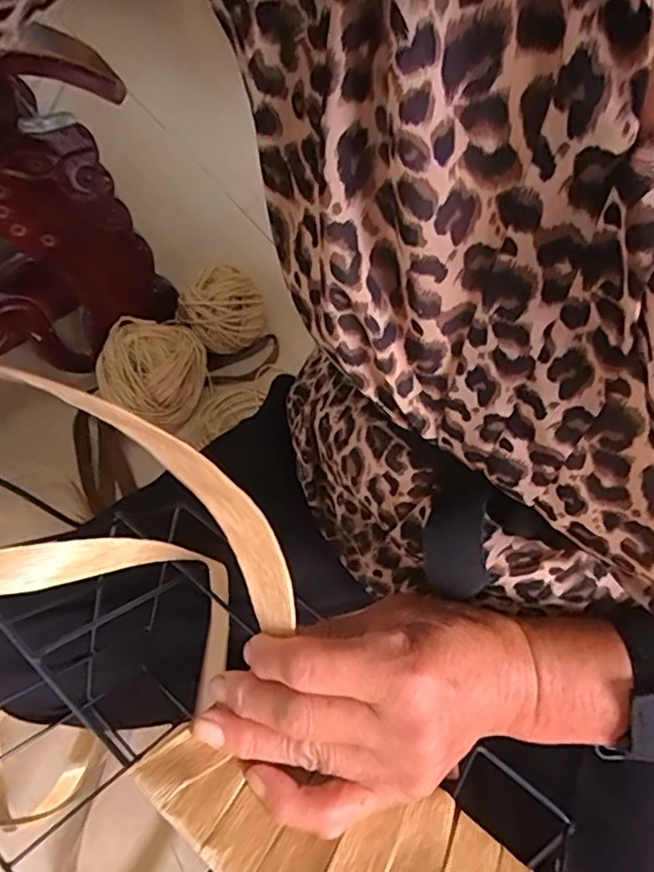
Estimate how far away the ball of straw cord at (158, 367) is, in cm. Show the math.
Endpoints: (103, 344), (202, 391)
Real size ~ 17.6 cm
Size in the image = sqrt((202 - 103)**2 + (391 - 344)**2) = 110 px
Focal length ~ 620 px
Depth = focal length * real size / size in the image = 620 * 17.6 / 110 = 99.2 cm
